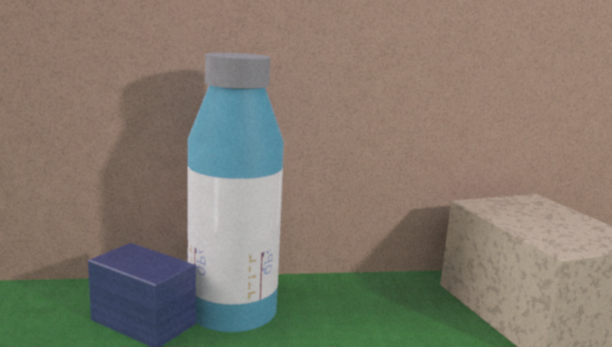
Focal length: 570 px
farther item, the spot at pixel column 35, row 282 vs the spot at pixel column 252, row 189 = spot at pixel column 35, row 282
farther item, the spot at pixel column 53, row 216 vs the bottle at pixel column 235, row 195 = spot at pixel column 53, row 216
farther item, the block at pixel column 143, row 293 vs the spot at pixel column 24, row 284 = spot at pixel column 24, row 284
farther item, the spot at pixel column 532, row 295 vs the spot at pixel column 30, row 235 = spot at pixel column 30, row 235
the spot at pixel column 449, row 264 distance from viewpoint (centimetres) = 32.6
